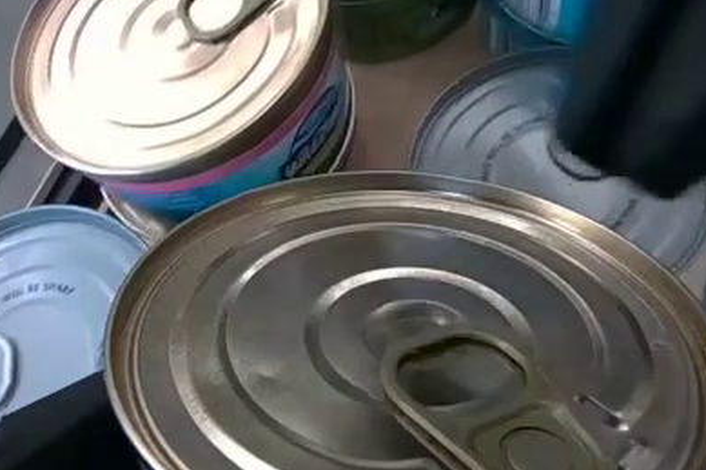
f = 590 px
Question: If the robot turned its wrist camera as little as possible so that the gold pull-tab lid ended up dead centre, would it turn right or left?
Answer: right

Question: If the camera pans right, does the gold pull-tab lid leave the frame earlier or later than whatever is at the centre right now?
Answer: later

